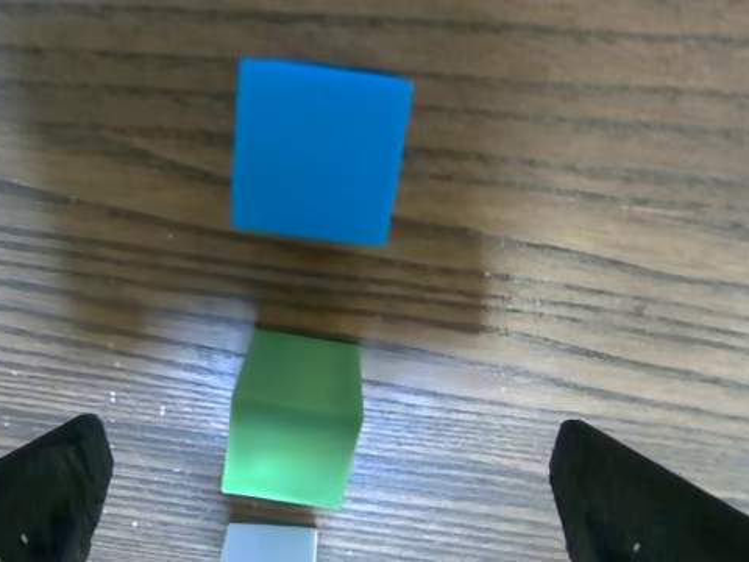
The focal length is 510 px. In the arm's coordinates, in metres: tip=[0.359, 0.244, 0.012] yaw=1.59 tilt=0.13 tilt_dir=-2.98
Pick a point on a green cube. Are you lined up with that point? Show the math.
Green cube: pixel (295, 420)
Where the gripper would land: (328, 439)
Gap right in the picture: about -0.006 m
Gap up in the picture: about 0.004 m
Picture right, in the arm's axes = (cos(yaw), sin(yaw)) = (cos(1.59), sin(1.59)) = (-0.019, 1.000)
Picture up, in the arm's axes = (-sin(yaw), cos(yaw)) = (-1.000, -0.019)
Move = gap right * picture right + gap up * picture up = -0.006 * (-0.019, 1.000) + 0.004 * (-1.000, -0.019) = (-0.004, -0.006) m
New position = tip + move = (0.359, 0.244) + (-0.004, -0.006) = (0.355, 0.238) m
Distance to move = sqrt((-0.004)^2 + (-0.006)^2) = 0.007 m
Lined up (within 0.02 m)? 0.007 < 0.02, so yes
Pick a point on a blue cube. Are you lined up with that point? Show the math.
Blue cube: pixel (320, 114)
Where the gripper would land: (328, 439)
Gap right in the picture: about -0.002 m
Gap up in the picture: about 0.060 m
Picture right, in the arm's axes = (cos(yaw), sin(yaw)) = (cos(1.59), sin(1.59)) = (-0.019, 1.000)
Picture up, in the arm's axes = (-sin(yaw), cos(yaw)) = (-1.000, -0.019)
Move = gap right * picture right + gap up * picture up = -0.002 * (-0.019, 1.000) + 0.060 * (-1.000, -0.019) = (-0.060, -0.003) m
New position = tip + move = (0.359, 0.244) + (-0.060, -0.003) = (0.299, 0.241) m
Distance to move = sqrt((-0.060)^2 + (-0.003)^2) = 0.060 m
Lined up (within 0.02 m)? 0.060 >= 0.02, so no
